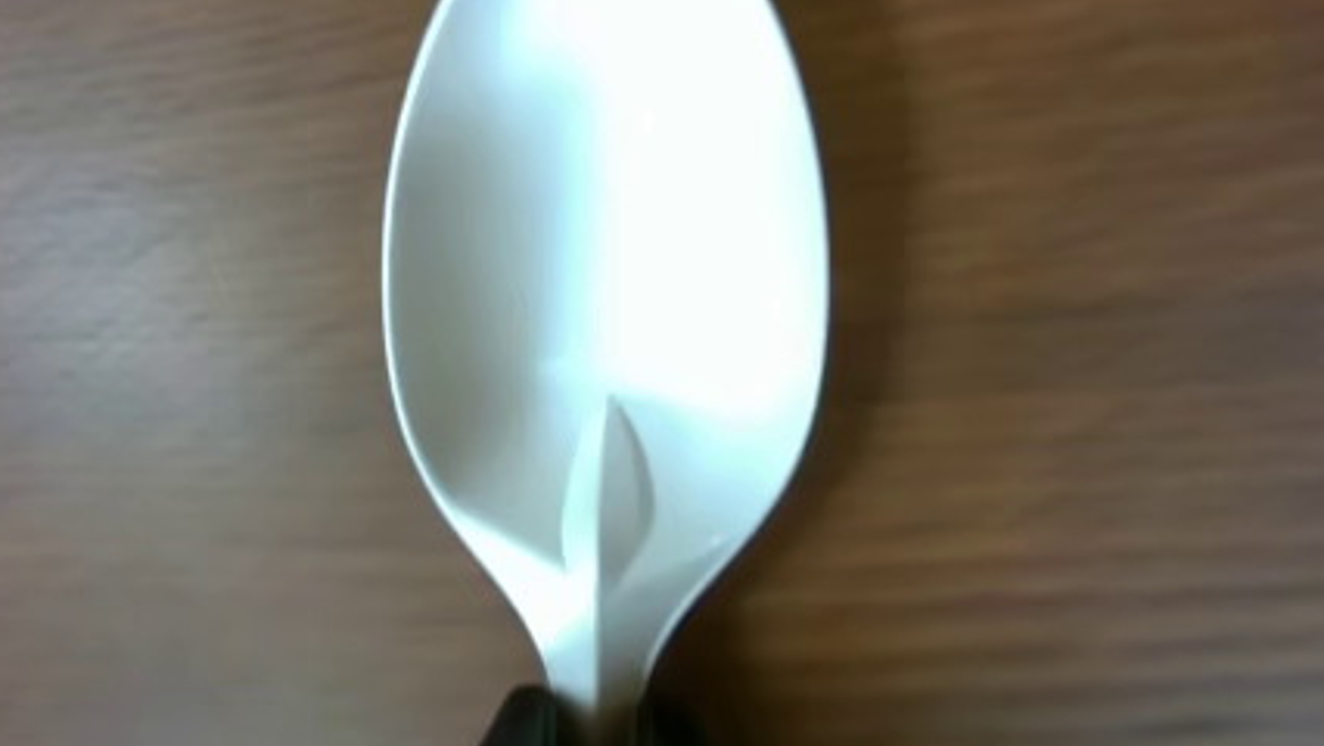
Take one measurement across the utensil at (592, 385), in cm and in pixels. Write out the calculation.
Physical size ≈ 3.8 cm
Endpoints: (393, 385), (818, 385)
Apparent size = 818 − 393 = 425 px
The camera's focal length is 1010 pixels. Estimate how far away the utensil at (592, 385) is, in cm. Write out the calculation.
Distance = focal length × physical size ÷ apparent size = 1010 × 3.8 ÷ 425 = 9.0 cm
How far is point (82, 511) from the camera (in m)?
0.108
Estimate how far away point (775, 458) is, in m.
0.085
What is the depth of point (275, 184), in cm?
9.9
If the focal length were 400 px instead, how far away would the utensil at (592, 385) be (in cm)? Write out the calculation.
Distance = focal length × physical size ÷ apparent size = 400 × 3.8 ÷ 425 = 3.6 cm
